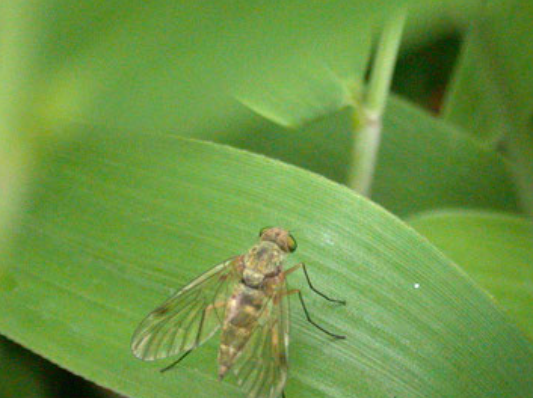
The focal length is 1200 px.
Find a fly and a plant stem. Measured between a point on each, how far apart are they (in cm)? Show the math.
Fly: pixel (239, 320), depth: about 8.0 cm
Plant stem: pixel (375, 106), depth: about 7.8 cm
Difference in the image plane: about 1.7 cm
Depth difference = 8.0 - 7.8 = 0.2 cm
Straight-line distance = sqrt(difference in the image plane^2 + depth difference^2) = sqrt(1.7^2 + 0.2^2) = 1.7 cm
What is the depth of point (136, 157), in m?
0.071
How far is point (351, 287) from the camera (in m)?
0.070
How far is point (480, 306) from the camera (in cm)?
6.9
